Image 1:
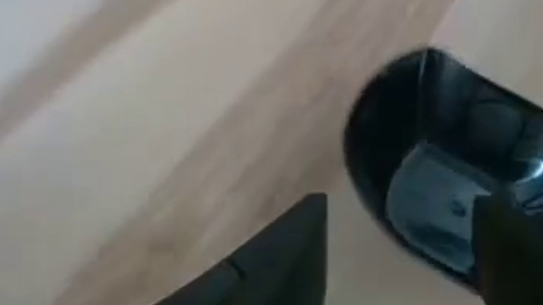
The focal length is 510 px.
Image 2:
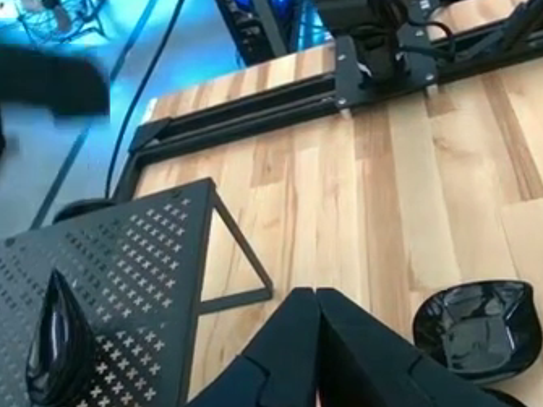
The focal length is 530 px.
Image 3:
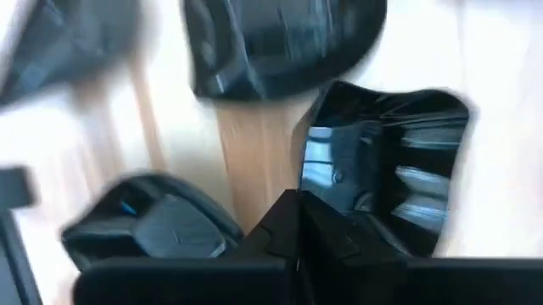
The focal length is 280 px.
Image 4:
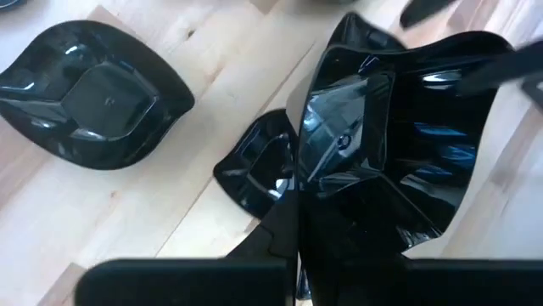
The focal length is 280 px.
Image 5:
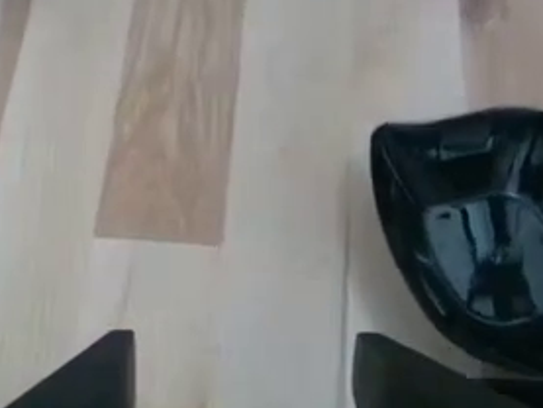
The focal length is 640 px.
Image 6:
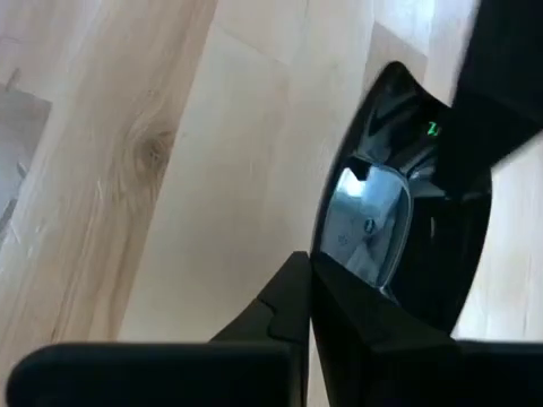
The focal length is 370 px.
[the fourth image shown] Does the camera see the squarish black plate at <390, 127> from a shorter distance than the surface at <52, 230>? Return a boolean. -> true
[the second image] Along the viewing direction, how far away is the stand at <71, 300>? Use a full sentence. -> The estimated depth of the stand at <71, 300> from the camera is 339 mm.
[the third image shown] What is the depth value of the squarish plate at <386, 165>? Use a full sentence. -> The squarish plate at <386, 165> is at a depth of 138 mm.
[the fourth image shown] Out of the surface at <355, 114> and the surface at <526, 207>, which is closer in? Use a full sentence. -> Between the surface at <355, 114> and the surface at <526, 207>, the one more in the foreground is the surface at <355, 114>.
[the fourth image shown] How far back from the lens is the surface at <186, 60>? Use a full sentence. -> The distance between the lens and the surface at <186, 60> is 201 mm.
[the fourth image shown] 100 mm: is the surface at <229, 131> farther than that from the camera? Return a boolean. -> true
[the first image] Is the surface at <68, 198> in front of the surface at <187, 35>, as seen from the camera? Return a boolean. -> true
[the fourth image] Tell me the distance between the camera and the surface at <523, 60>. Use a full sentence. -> In camera coordinates, the surface at <523, 60> has a depth of 79 mm.
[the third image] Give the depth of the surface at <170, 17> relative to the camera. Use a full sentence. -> The distance from the camera to the surface at <170, 17> is 152 mm.
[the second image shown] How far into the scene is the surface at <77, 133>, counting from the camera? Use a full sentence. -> The distance from the camera to the surface at <77, 133> is 3062 mm.
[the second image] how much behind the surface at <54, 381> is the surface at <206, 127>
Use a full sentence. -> The depth of the surface at <206, 127> exceeds that of the surface at <54, 381> by 480 mm.
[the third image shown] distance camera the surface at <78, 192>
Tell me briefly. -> The scene depth at the surface at <78, 192> is 174 mm.
